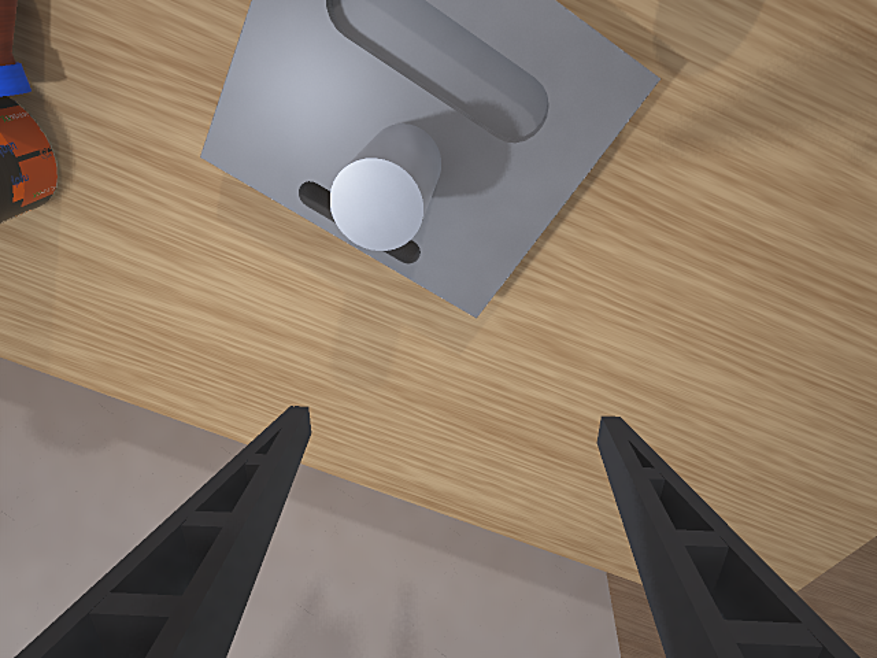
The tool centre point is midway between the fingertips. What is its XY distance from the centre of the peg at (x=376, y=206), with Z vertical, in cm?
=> 4.1
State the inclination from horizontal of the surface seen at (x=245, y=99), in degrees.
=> 0
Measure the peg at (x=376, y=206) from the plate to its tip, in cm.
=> 6.6
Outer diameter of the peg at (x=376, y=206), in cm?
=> 3.7
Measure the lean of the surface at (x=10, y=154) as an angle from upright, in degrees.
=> 0
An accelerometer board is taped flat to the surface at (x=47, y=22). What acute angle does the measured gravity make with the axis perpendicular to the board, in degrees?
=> 0
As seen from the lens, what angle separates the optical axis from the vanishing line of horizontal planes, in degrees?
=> 58
